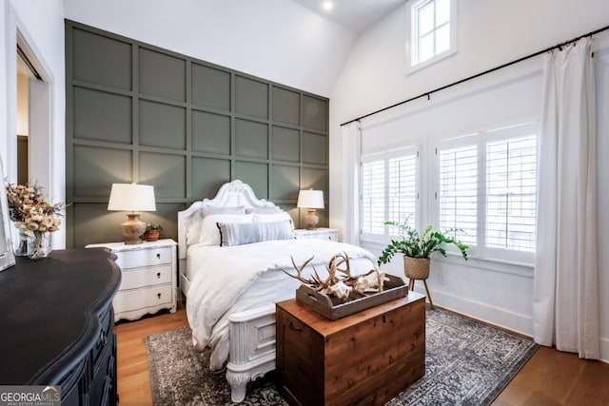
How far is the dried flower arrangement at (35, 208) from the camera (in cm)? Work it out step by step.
Endpoints: (8, 207), (64, 207)
True size ≈ 26.3 cm
Apparent size = 64 − 8 = 56 px
Focal length ≈ 270 px
Depth = focal length × true size / apparent size = 270 × 26.3 / 56 = 126.8 cm
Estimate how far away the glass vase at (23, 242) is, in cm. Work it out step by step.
Endpoints: (22, 228), (21, 256)
True size ≈ 12.9 cm
Apparent size = √((22 − 21)² + (256 − 228)²) = 28 px
Depth = focal length × true size / apparent size = 270 × 12.9 / 28 = 124.4 cm
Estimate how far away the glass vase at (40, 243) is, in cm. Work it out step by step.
Endpoints: (37, 231), (37, 259)
True size ≈ 13.0 cm
Apparent size = 259 − 231 = 28 px
Depth = focal length × true size / apparent size = 270 × 13.0 / 28 = 125.4 cm
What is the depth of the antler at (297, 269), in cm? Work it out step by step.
Endpoints: (281, 270), (315, 270)
True size ≈ 22.4 cm
Apparent size = 315 − 281 = 34 px
Depth = focal length × true size / apparent size = 270 × 22.4 / 34 = 177.9 cm
